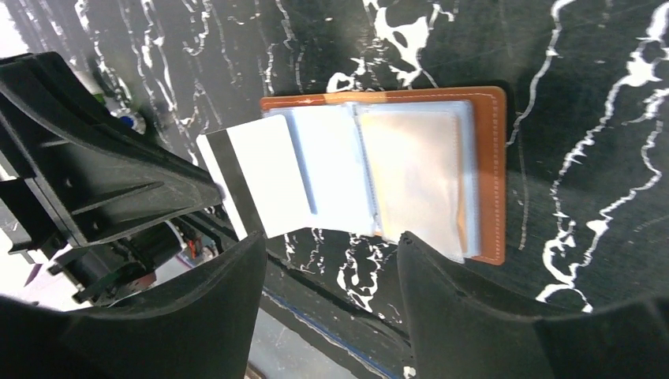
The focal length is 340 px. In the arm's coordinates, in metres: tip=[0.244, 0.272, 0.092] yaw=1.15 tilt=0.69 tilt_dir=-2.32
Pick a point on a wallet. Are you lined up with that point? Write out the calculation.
Wallet: at (370, 163)
Where the gripper would land if lowered straight down: (403, 169)
Error right in the image ≈ -0.021 m
Error up in the image ≈ -0.005 m
Image right, in the arm's axes = (cos(yaw), sin(yaw)) = (cos(1.15), sin(1.15)) = (0.408, 0.913)
Image up, in the arm's axes = (-sin(yaw), cos(yaw)) = (-0.913, 0.408)
Move = error right × image right + error up × image up = -0.021 × (0.408, 0.913) + (-0.005) × (-0.913, 0.408) = (-0.004, -0.021) m
Goal = tip + move = (0.244, 0.272) + (-0.004, -0.021) = (0.240, 0.251) m
Distance to move = √((-0.004)² + (-0.021)²) = 0.021 m
Lined up (within 0.02 m)? 0.021 ≥ 0.02, so no
